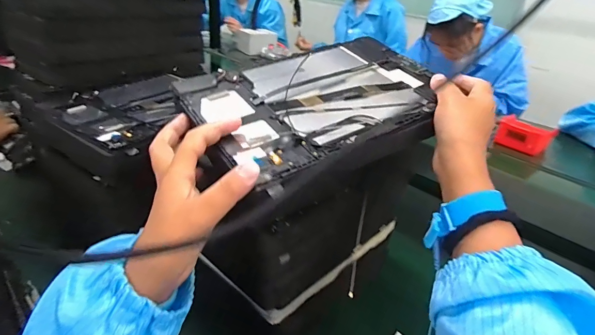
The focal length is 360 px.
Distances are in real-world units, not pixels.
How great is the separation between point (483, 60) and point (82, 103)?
4.338 ft

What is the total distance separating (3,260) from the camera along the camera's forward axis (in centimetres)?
38.5

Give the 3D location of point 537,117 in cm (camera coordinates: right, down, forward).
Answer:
(135.2, -28.0, 201.9)

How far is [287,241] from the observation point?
0.319 meters

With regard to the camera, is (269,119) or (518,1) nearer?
(269,119)

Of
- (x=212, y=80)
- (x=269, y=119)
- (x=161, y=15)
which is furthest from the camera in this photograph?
(x=161, y=15)

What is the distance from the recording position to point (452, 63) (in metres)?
1.337

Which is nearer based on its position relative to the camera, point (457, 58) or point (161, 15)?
point (161, 15)

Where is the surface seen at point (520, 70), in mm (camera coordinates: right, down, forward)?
(801, -350, 1291)

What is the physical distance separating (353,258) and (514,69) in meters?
1.194

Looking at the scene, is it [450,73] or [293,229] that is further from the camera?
[450,73]

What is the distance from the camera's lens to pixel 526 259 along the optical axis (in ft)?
0.755

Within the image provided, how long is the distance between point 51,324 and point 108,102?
29.6 centimetres

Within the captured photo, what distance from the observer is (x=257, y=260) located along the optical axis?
324 millimetres

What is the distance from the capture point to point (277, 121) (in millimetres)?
293

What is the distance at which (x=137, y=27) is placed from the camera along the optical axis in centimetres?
52.0

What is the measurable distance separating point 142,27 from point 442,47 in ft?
3.515

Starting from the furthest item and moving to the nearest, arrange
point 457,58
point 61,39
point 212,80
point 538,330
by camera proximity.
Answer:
point 457,58 → point 61,39 → point 212,80 → point 538,330

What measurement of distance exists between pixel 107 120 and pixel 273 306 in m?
0.274

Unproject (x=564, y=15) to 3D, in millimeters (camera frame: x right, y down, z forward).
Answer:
(1315, -746, 1767)

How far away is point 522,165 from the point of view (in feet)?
3.406

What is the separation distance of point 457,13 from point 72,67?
1.151m

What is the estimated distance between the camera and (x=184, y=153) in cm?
24.6
